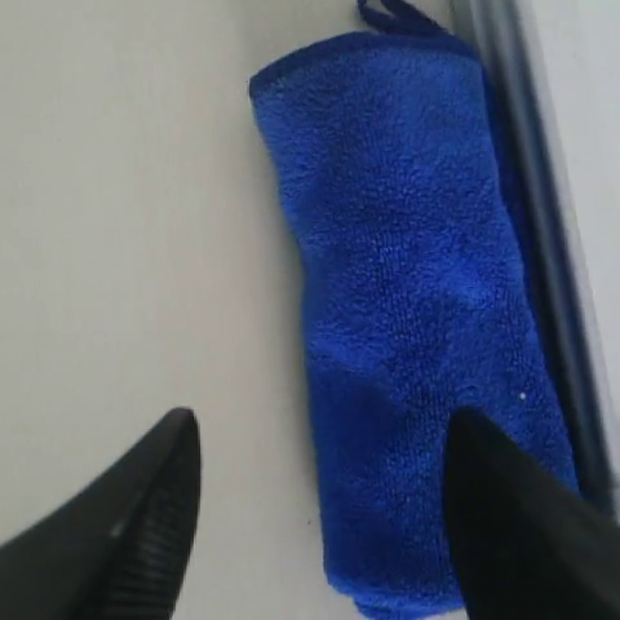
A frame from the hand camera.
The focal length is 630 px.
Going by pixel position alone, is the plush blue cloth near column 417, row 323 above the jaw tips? Yes.
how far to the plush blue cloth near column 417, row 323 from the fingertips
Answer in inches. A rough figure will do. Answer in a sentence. The gap between the jaw tips and the plush blue cloth is about 2 inches.
